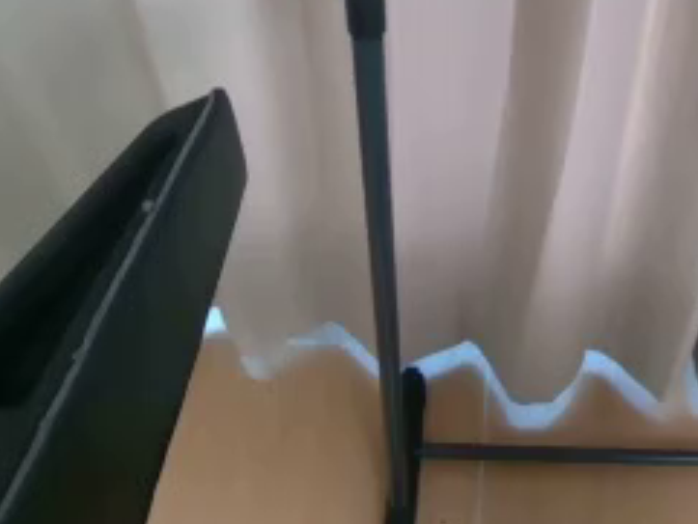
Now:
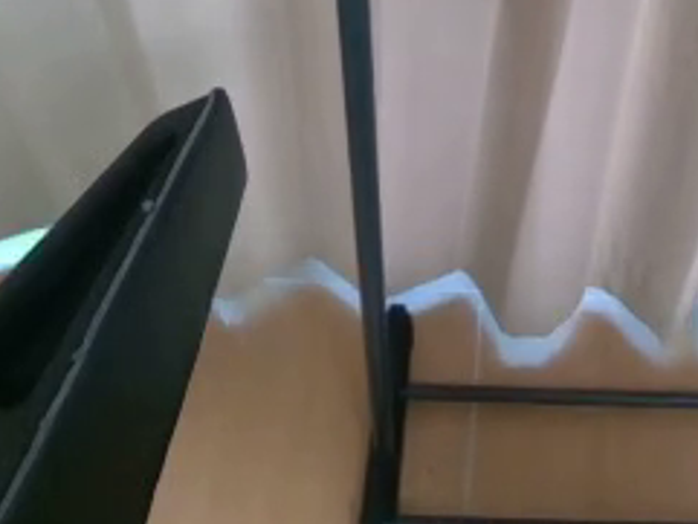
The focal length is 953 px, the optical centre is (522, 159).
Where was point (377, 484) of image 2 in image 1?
out of view
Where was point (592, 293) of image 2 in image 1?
[592, 356]
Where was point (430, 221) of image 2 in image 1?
[440, 295]
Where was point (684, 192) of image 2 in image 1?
[673, 274]
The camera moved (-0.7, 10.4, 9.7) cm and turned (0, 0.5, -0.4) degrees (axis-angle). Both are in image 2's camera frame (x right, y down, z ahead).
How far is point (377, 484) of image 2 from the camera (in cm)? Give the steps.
Same point in image 1: out of view, so can't triangulate
Estimated depth ~ 105.3 cm
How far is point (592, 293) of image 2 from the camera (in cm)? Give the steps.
Same point in image 1: (592, 356)
Lens distortion: small
With the camera's turn undone = (592, 356) rotated by (0, -0.5, 0.4) degrees = (582, 356)
Shift in y = 356 - 293 = 63 px
Pixels from centre = 356 - 159 = 197 px
Depth = (focal length * move down - pixels from centre * move ahead) / shift = (953 * 10.4 - 197 * 9.7) / 63 = (9911.2 - 1910.9) / 63 = 8000.3 / 63 = 127.0 cm
